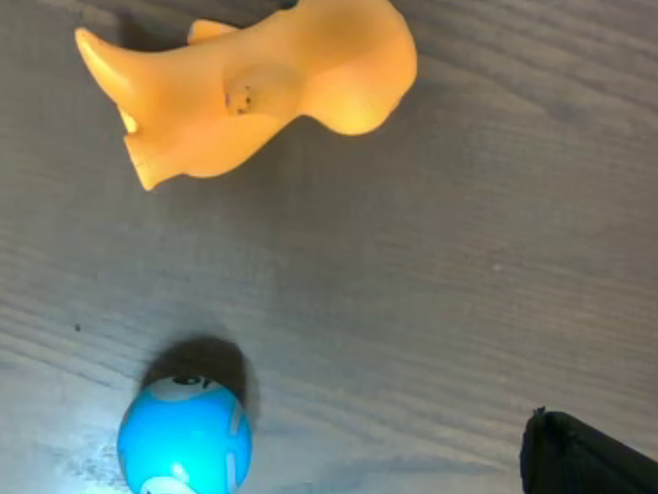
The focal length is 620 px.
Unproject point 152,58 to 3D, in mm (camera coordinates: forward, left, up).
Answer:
(254, 75, 80)

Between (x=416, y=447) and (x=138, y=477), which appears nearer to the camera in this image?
(x=138, y=477)

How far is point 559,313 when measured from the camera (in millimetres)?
341

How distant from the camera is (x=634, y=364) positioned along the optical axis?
0.348 meters

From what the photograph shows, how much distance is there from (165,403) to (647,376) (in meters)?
0.247

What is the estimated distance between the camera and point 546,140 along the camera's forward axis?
344mm

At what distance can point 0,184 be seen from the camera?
0.290 metres

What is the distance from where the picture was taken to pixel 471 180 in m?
0.335

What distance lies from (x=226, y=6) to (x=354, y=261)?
0.147 metres

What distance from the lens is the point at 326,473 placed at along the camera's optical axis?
1.037 ft

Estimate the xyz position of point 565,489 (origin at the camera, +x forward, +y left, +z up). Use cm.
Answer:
(9.1, -3.1, -3.3)

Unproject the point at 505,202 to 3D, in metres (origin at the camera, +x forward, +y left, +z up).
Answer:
(0.338, -0.089, 0.023)

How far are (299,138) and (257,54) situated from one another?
6.9 centimetres

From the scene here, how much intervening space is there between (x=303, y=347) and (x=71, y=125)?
0.162 metres

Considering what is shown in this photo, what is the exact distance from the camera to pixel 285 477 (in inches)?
12.29

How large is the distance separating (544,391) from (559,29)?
0.188 meters

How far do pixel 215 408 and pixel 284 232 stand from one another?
0.318 feet

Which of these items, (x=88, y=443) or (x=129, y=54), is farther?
(x=88, y=443)

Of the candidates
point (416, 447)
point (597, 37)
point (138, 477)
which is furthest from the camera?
point (597, 37)

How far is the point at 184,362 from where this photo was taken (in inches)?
11.99

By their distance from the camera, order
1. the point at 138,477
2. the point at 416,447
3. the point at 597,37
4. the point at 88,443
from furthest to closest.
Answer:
the point at 597,37 → the point at 416,447 → the point at 88,443 → the point at 138,477

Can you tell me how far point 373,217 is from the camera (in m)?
0.325
